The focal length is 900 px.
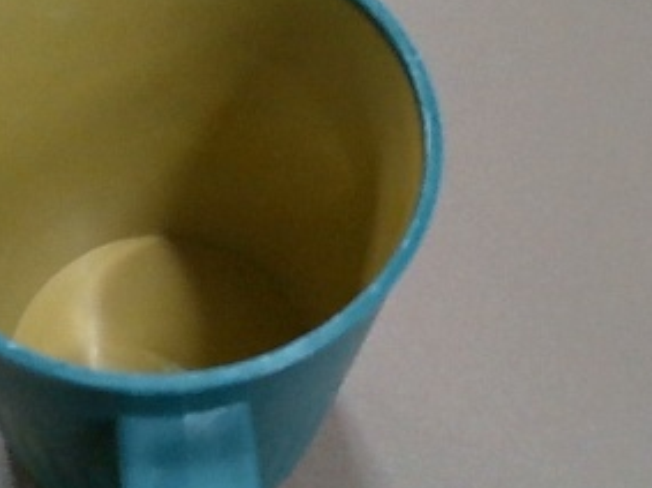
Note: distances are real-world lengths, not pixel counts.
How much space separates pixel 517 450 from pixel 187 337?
0.269 ft

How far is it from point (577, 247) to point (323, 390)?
0.409 feet

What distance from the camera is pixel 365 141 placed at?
0.156m

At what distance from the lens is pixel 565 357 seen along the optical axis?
226 mm

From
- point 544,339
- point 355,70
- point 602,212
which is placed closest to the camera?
point 355,70

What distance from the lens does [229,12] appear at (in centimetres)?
15.9

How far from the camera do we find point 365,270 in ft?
0.532

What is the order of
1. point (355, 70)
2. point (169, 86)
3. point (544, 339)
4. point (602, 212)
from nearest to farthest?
1. point (355, 70)
2. point (169, 86)
3. point (544, 339)
4. point (602, 212)

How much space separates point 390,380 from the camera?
0.707ft

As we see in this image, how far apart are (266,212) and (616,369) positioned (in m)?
0.096

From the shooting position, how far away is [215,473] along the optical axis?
0.109m

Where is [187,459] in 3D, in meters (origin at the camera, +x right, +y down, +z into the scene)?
(-0.017, 0.027, 0.110)

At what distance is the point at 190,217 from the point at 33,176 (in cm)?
4.7

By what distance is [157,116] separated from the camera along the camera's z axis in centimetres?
18.4

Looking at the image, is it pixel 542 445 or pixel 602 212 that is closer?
pixel 542 445

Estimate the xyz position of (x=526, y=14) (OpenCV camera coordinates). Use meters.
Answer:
(0.061, -0.070, 0.286)

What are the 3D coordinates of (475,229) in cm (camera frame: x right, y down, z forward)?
(3.9, -0.4, 24.2)

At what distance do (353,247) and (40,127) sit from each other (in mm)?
64

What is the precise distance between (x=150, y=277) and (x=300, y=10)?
0.296 ft

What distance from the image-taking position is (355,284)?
0.170 meters

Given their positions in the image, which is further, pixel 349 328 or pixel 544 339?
pixel 544 339

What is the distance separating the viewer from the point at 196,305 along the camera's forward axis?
0.216 metres

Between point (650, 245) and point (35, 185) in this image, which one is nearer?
point (35, 185)
